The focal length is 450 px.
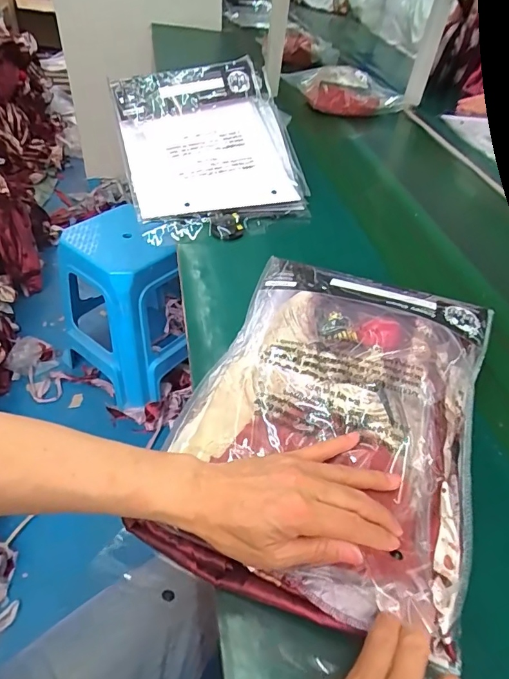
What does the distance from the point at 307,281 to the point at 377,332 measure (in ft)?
0.385

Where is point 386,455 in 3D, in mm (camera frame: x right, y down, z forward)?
(118, 104, 400)

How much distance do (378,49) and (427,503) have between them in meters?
2.341

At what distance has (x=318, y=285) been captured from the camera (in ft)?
1.907

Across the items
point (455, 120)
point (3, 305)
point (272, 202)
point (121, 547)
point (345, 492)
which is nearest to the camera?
point (345, 492)

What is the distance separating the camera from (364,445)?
40.5 centimetres

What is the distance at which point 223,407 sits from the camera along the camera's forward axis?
0.455 meters

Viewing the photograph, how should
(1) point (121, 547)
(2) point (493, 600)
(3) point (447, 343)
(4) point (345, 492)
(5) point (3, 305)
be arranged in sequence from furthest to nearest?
(5) point (3, 305), (1) point (121, 547), (3) point (447, 343), (2) point (493, 600), (4) point (345, 492)

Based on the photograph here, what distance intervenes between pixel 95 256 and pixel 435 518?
1094 mm

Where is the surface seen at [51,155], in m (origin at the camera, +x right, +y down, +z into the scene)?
(-1.090, -0.987, 2.403)

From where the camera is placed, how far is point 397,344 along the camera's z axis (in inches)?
20.47

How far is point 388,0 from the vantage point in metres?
2.101

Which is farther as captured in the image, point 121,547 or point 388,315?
point 121,547

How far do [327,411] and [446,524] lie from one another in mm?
139

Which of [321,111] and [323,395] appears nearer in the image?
[323,395]

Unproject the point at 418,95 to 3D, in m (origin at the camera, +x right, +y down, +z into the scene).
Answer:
(0.472, -0.703, 1.289)

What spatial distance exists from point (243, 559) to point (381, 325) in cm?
30.6

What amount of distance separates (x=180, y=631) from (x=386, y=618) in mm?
296

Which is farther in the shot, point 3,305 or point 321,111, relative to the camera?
point 3,305

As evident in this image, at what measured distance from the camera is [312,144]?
1292 mm

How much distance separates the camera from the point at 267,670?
0.350 m

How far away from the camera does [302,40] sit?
4.818 feet

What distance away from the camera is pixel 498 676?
36.0cm
